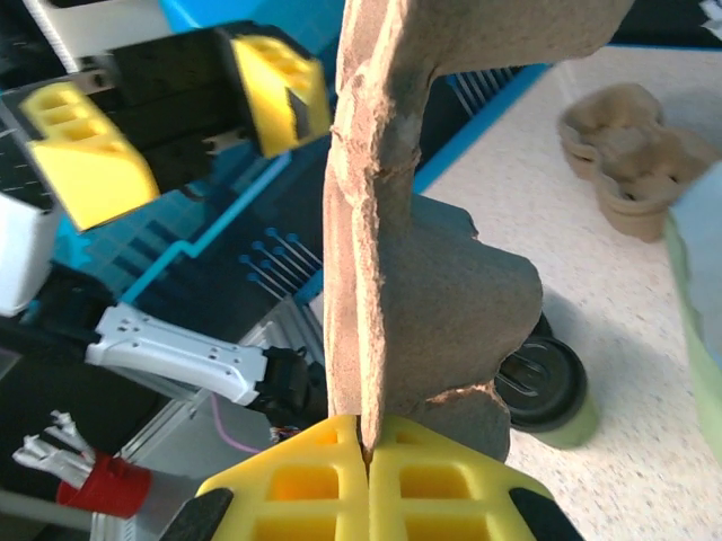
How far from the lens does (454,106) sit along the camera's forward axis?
0.870m

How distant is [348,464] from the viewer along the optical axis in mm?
69

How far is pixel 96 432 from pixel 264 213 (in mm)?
1850

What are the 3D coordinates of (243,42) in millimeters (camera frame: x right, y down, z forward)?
(-54, -106, 200)

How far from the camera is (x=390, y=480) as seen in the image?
0.064 meters

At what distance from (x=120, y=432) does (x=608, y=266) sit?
89.48 inches

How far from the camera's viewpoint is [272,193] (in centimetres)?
80.4

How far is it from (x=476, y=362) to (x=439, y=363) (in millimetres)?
13

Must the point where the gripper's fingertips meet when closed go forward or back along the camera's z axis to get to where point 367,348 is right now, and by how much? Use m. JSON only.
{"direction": "back", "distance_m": 0.018}

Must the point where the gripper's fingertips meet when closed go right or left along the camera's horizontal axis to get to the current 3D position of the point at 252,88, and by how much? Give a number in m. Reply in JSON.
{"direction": "left", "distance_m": 0.054}

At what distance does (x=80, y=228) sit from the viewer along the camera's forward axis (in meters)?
0.161

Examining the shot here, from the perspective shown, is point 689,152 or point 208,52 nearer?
point 208,52

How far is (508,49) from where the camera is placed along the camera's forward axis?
0.083m

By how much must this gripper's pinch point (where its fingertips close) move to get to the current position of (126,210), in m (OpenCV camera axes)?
(-0.085, -0.058, 0.063)

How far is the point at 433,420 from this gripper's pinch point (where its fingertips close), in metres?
0.018

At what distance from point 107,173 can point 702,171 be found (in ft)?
1.720

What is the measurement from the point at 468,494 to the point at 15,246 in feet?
1.380

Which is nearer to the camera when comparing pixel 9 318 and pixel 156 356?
pixel 9 318

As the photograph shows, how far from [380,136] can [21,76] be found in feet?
0.927

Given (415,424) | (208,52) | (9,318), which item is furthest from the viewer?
(9,318)

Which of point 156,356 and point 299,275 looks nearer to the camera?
point 156,356

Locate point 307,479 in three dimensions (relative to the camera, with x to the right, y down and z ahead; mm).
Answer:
(-9, 33, 70)

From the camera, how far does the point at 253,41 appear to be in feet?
0.662

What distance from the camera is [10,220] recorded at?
0.330 metres

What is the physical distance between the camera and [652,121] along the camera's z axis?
1.646 ft

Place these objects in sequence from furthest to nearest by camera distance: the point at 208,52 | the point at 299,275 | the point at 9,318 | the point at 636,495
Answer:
the point at 299,275 > the point at 9,318 > the point at 636,495 > the point at 208,52

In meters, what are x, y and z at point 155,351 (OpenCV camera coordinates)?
(-0.238, 0.087, 0.504)
